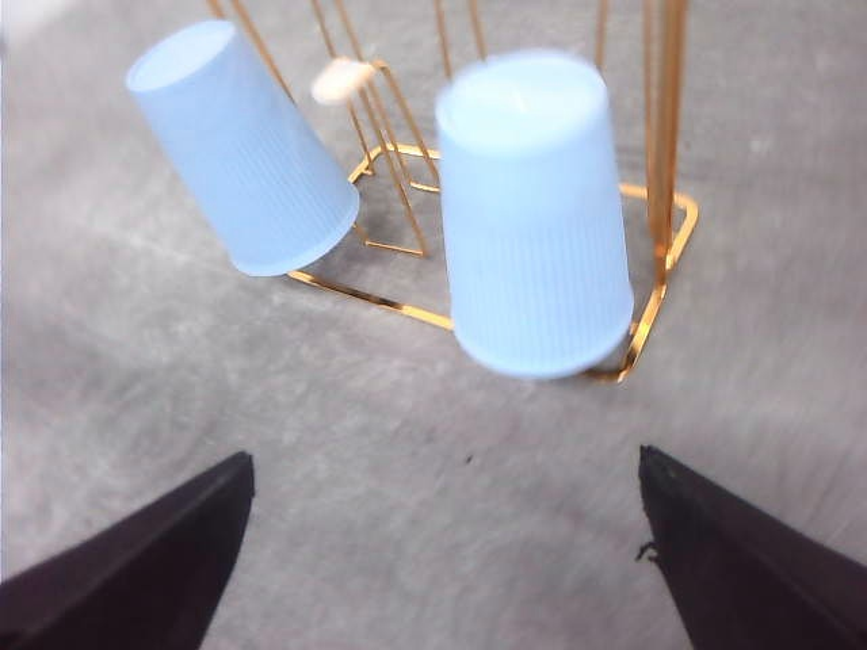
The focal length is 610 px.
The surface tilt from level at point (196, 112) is 79 deg.
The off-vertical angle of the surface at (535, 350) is 16 deg.
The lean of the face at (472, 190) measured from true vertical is 14 deg.
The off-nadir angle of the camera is 39 deg.
